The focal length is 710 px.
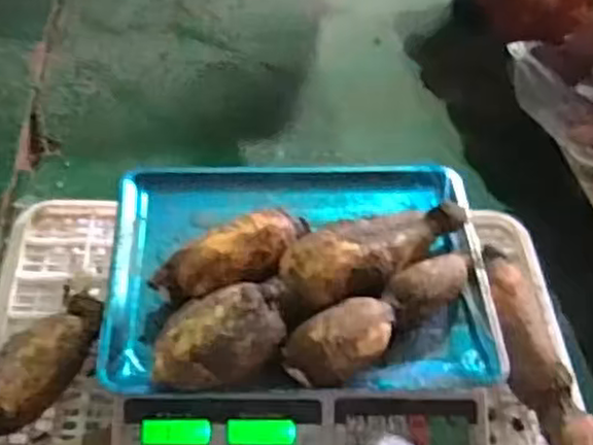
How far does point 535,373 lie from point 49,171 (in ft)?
3.022

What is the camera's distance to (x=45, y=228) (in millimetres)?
795

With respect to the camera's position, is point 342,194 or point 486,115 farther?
point 486,115

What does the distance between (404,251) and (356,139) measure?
0.755 meters

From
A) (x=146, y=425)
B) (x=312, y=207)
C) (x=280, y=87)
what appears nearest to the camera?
(x=146, y=425)

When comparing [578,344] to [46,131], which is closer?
[578,344]

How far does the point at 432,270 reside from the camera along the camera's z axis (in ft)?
1.993

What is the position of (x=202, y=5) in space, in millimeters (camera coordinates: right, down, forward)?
(-223, -513, 1676)

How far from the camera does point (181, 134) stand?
4.561 ft

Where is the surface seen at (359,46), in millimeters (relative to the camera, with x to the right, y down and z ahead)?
(144, -399, 1621)

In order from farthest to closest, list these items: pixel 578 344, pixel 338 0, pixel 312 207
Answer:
pixel 338 0
pixel 578 344
pixel 312 207

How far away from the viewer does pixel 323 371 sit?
0.554m

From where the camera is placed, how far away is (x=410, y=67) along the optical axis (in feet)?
5.045

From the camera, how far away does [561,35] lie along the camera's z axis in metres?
1.236

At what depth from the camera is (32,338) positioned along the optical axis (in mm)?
627

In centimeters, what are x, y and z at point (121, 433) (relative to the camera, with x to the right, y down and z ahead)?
(-14.6, 17.6, 59.0)

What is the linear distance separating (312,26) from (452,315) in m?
1.164

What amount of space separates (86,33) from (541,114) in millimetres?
958

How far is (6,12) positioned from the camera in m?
1.952

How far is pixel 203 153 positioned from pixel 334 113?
0.280 metres

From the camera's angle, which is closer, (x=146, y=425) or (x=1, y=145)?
(x=146, y=425)

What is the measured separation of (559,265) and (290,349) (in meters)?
0.803

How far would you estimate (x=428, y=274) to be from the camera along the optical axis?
602 mm
